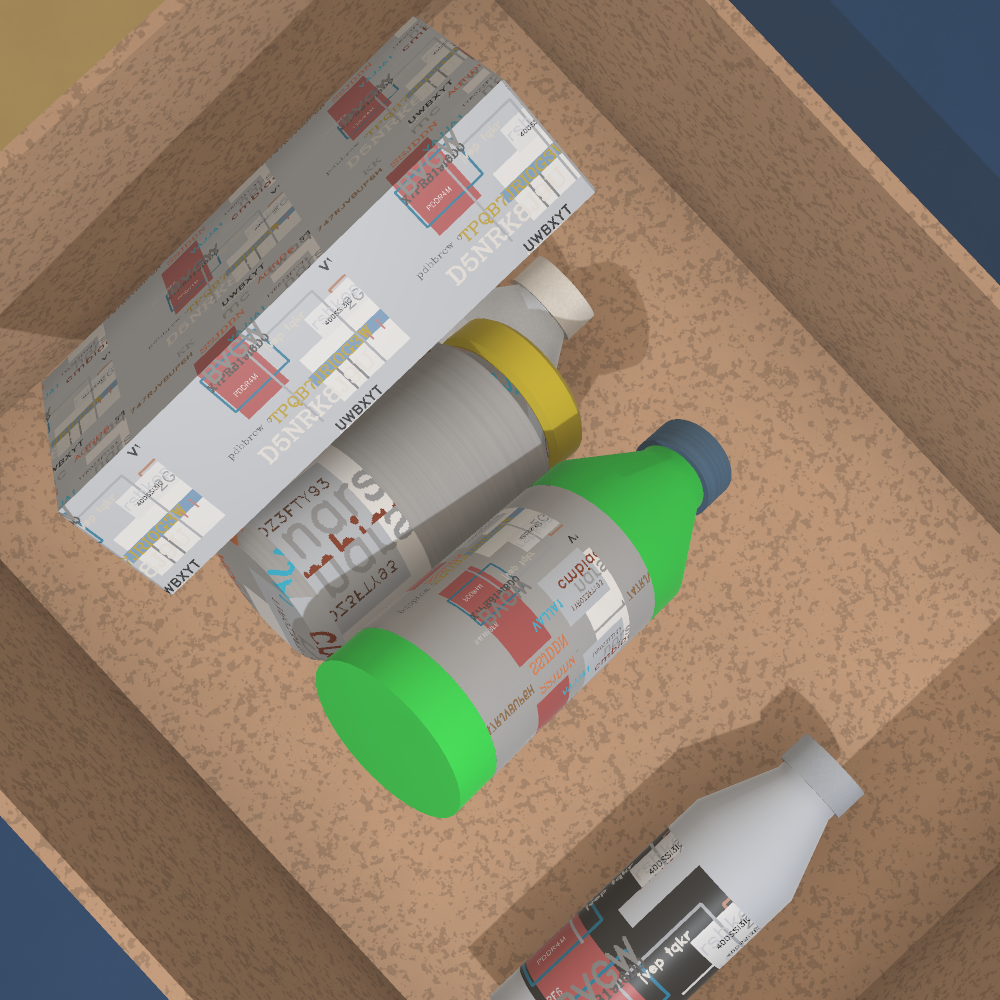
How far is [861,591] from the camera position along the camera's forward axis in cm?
56.8

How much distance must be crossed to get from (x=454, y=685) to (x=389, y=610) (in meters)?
0.035

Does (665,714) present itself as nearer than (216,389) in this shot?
No

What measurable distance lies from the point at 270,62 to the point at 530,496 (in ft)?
0.570

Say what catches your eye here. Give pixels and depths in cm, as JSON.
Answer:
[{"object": "jar", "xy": [404, 486], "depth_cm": 43.6}]

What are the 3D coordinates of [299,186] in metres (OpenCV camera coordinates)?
(-0.060, -0.093, 0.434)

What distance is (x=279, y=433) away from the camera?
1.357 ft

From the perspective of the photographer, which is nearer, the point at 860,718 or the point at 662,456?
the point at 662,456

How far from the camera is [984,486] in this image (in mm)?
537

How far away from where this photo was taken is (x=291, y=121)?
54.8cm

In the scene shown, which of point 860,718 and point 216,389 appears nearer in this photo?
point 216,389

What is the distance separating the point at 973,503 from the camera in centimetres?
56.5

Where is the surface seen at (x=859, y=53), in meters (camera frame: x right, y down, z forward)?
(0.142, -0.177, 0.578)

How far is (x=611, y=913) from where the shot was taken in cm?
52.5

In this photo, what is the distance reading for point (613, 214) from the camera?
57.3 centimetres

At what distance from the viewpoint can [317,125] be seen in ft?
1.493

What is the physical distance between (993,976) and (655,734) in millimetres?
146

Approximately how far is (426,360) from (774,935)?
26.8 cm
